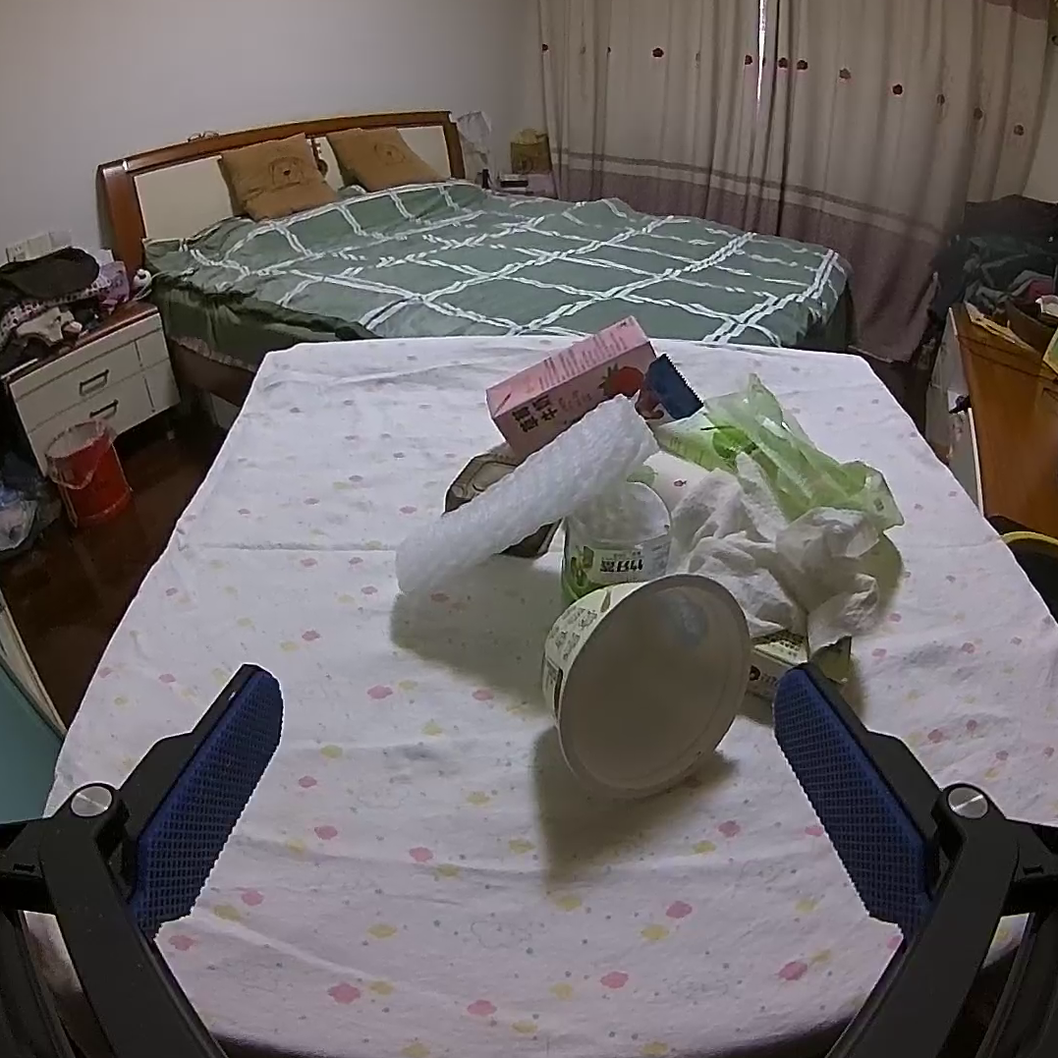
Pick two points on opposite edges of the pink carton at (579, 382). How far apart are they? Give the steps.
True size ≈ 12.2 cm
Endpoints: (497, 426), (650, 346)
Size in the image = sqrt((650 - 497)^2 + (426 - 346)^2) = 173 px
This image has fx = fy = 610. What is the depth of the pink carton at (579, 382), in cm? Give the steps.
Distance from the camera = focal length * true size / size in the image = 610 * 12.2 / 173 = 43.0 cm
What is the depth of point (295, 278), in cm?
150.2
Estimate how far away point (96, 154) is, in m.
1.553
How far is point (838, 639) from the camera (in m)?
0.250
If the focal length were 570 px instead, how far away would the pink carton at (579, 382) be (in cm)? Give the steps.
Distance from the camera = focal length * true size / size in the image = 570 * 12.2 / 173 = 40.2 cm
